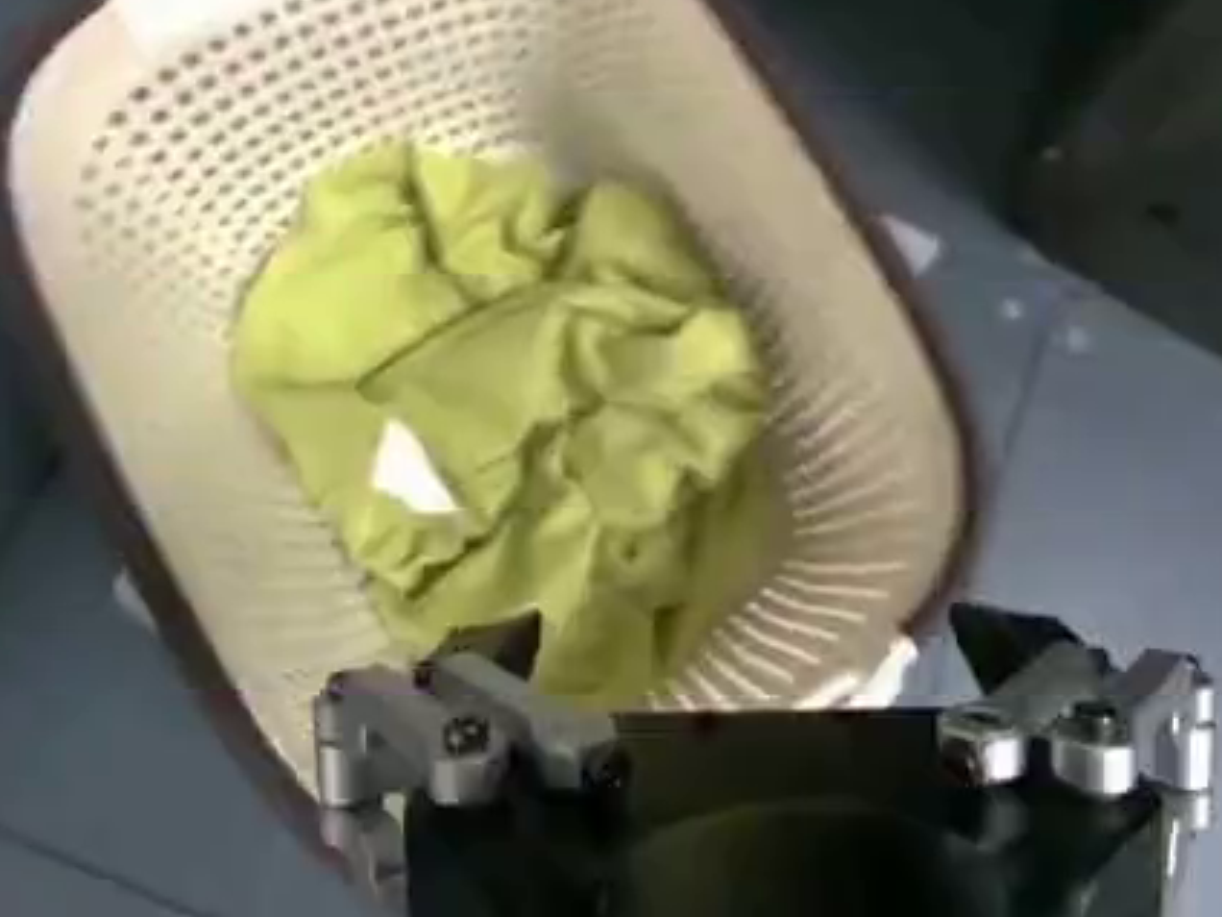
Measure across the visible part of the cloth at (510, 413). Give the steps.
True size ≈ 30.3 cm
Endpoints: (232, 329), (759, 489)
Size in pixels = √((759 - 232)² + (489 - 329)²) = 551 px
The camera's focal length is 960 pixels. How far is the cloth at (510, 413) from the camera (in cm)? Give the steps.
Distance from the camera = focal length · true size / size in pixels = 960 · 30.3 / 551 = 52.8 cm
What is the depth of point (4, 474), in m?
0.536
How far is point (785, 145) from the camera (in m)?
0.403
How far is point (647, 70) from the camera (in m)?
0.472
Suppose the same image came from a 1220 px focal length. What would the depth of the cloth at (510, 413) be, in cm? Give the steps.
Distance from the camera = focal length · true size / size in pixels = 1220 · 30.3 / 551 = 67.1 cm
